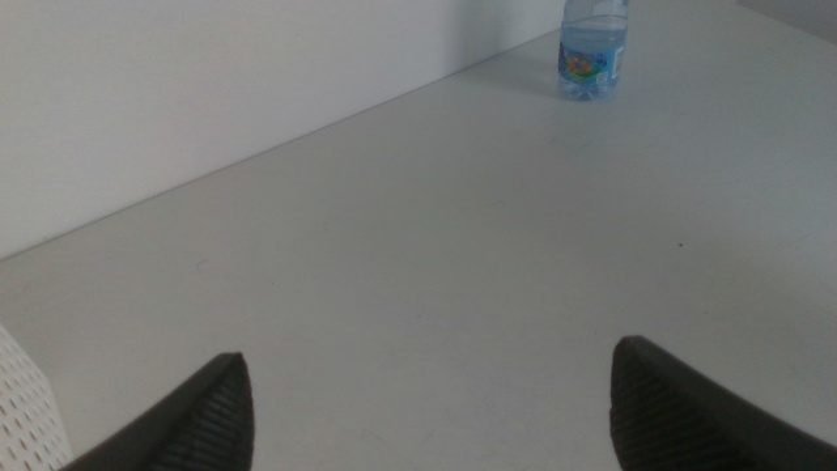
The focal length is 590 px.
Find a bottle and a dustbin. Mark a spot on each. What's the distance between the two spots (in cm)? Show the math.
Bottle: pixel (591, 50), depth ≈ 60.0 cm
Dustbin: pixel (26, 406), depth ≈ 39.5 cm
Offset across the image ≈ 52.8 cm
Depth offset = 60.0 - 39.5 = 20.5 cm
Straight-line distance = √(offset across the image² + depth offset²) = √(52.8² + 20.5²) = 56.6 cm
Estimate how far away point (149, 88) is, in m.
0.54
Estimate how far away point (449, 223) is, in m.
0.54
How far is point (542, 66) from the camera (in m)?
0.70
